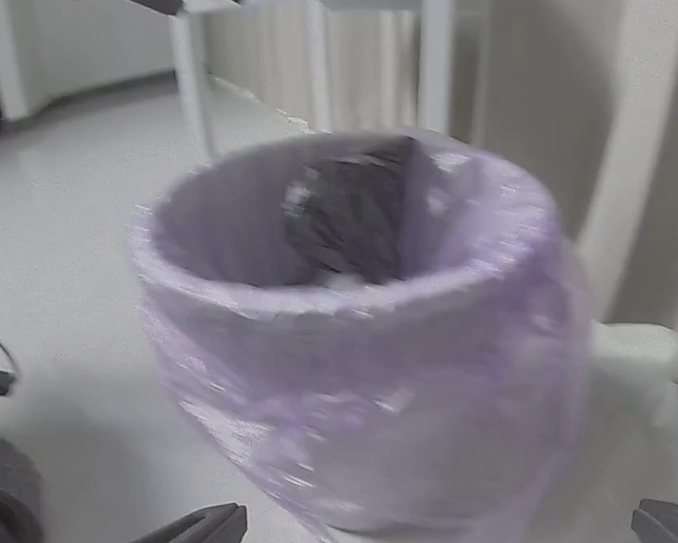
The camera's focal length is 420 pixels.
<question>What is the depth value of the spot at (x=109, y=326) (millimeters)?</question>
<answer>557 millimeters</answer>
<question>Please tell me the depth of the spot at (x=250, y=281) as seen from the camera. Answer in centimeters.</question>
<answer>31.7 centimeters</answer>
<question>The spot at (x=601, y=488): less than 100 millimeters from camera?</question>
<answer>No</answer>
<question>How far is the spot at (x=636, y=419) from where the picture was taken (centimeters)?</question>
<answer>33.1 centimeters</answer>
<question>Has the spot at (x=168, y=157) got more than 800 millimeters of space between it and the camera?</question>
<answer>Yes</answer>
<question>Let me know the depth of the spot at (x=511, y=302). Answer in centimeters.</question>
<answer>16.0 centimeters</answer>
